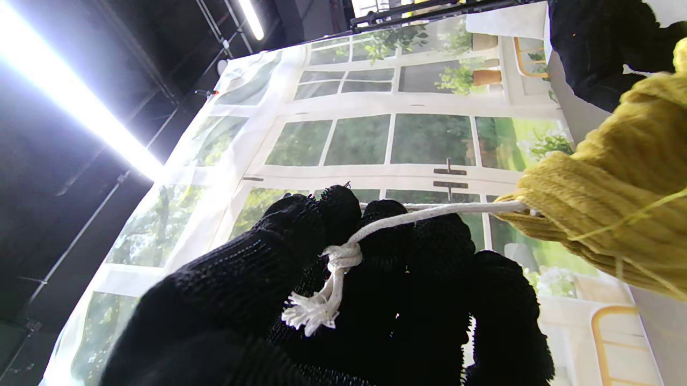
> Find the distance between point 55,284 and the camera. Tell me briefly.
Point 55,284 has a depth from the camera of 140.7 cm.
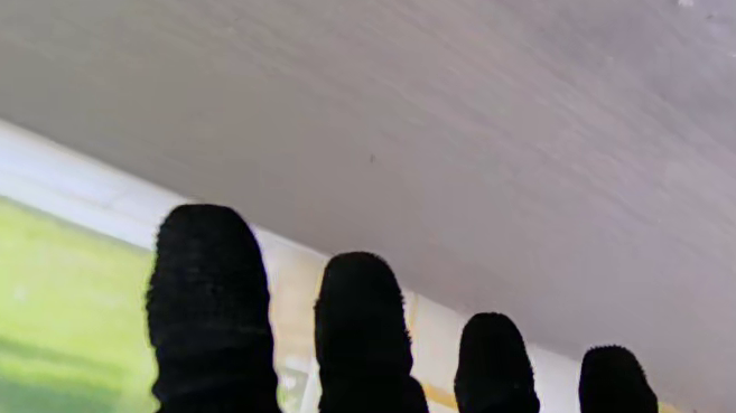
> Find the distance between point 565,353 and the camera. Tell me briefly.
Point 565,353 has a depth from the camera of 44.6 cm.
